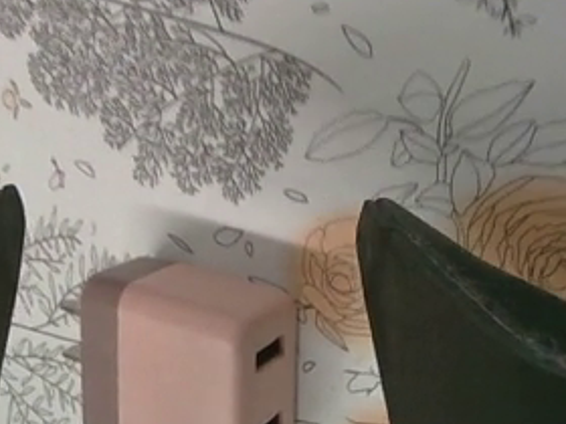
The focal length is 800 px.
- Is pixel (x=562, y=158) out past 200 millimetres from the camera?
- no
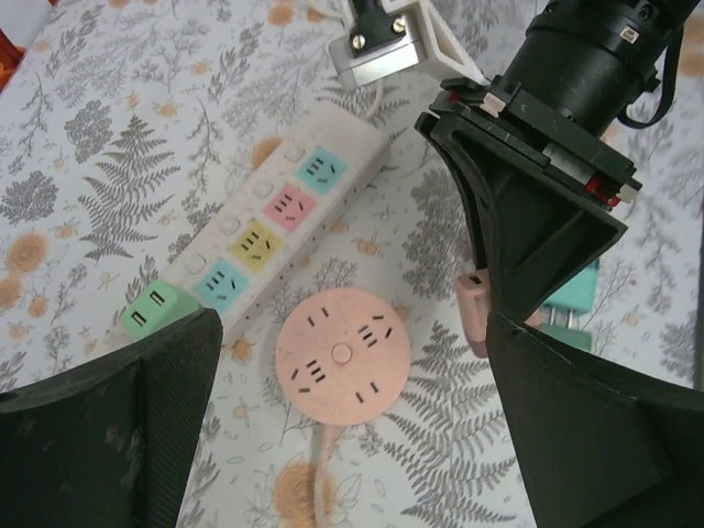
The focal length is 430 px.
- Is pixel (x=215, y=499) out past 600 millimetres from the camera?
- no
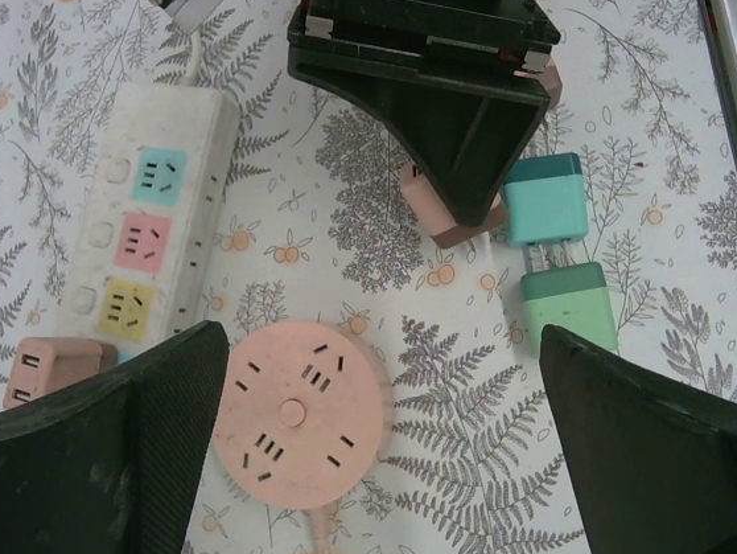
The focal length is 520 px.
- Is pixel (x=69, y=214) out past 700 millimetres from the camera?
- no
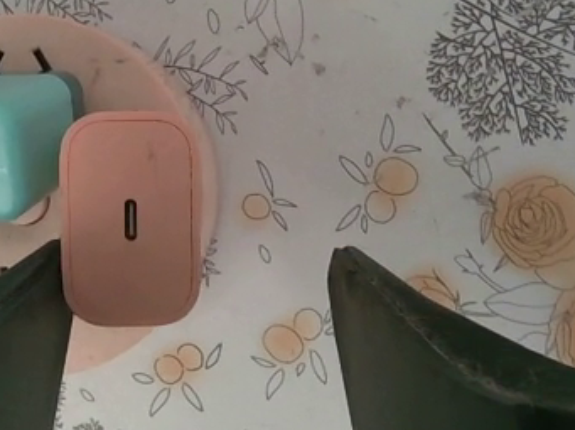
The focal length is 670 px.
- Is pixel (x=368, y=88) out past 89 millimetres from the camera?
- yes
